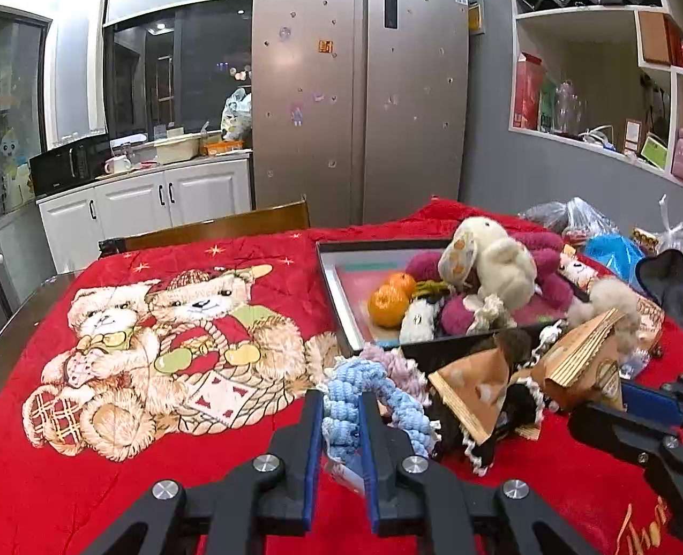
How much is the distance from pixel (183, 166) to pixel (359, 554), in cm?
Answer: Roughly 172.2 centimetres
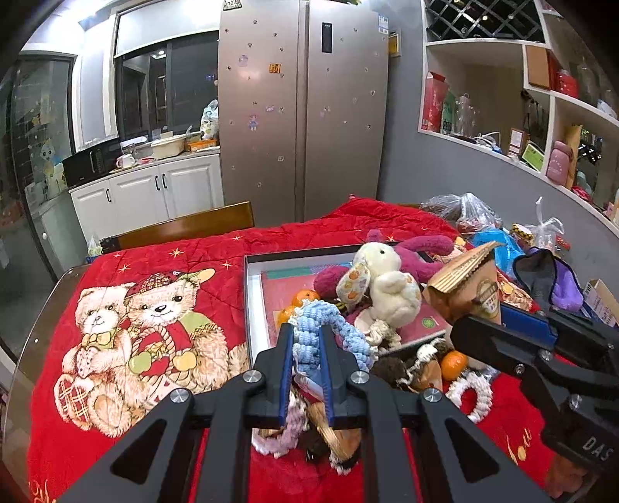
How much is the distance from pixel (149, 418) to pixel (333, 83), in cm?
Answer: Roughly 131.8 centimetres
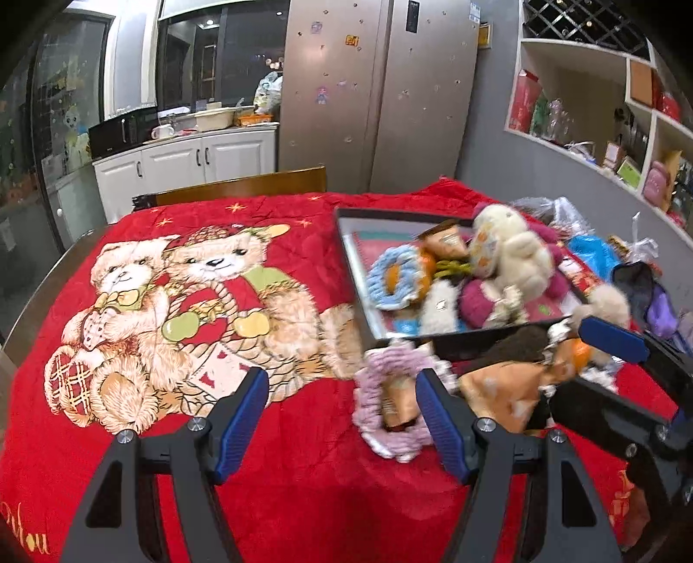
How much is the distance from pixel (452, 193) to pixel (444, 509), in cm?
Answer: Roughly 55.3 centimetres
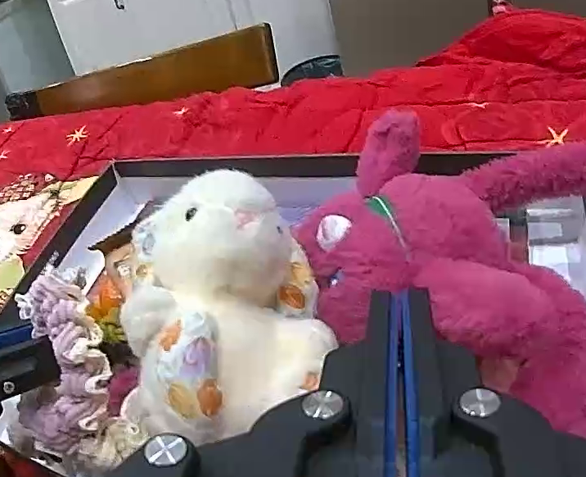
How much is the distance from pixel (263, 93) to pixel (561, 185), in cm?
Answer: Roughly 30.1 centimetres
